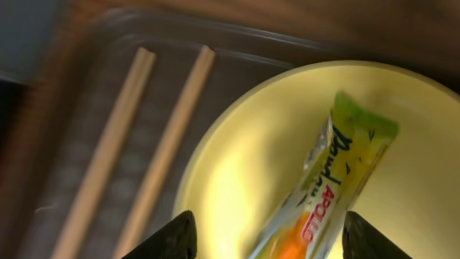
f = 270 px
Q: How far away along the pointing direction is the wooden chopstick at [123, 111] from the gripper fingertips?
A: 9.6 cm
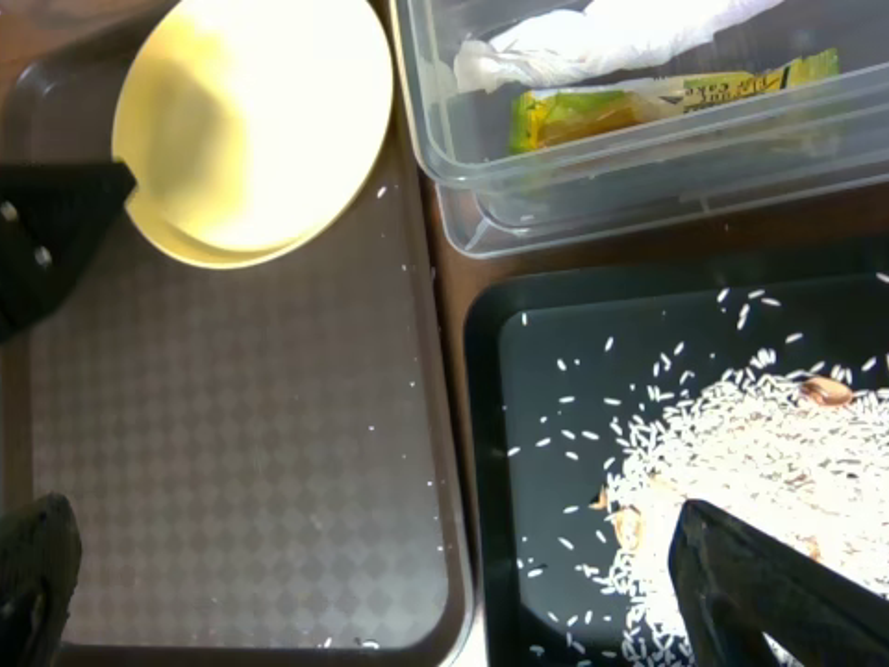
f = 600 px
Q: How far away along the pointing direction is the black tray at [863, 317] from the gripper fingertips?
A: 15.5 cm
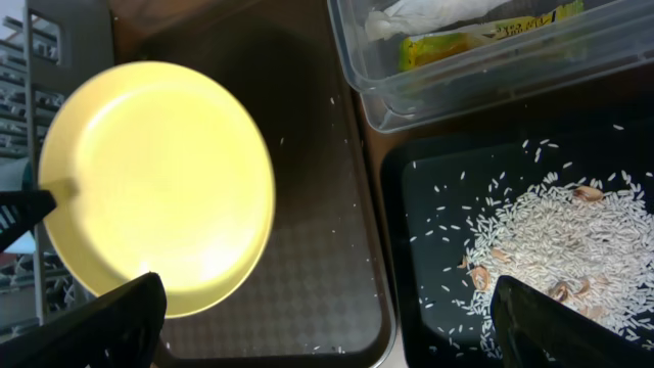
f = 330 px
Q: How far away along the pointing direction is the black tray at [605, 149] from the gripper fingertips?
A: 15.6 cm
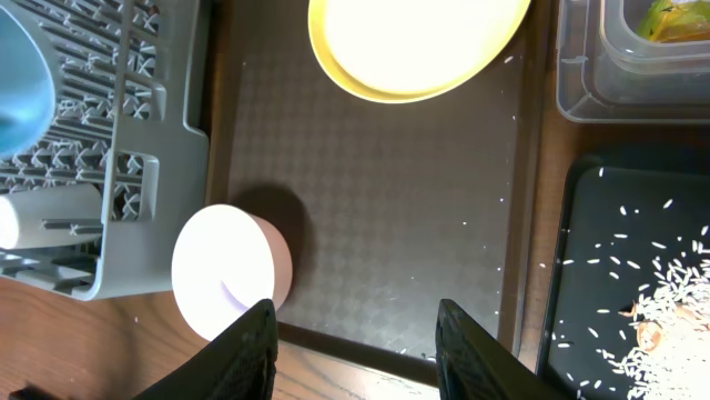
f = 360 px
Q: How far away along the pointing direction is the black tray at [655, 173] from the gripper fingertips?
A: 14.3 cm
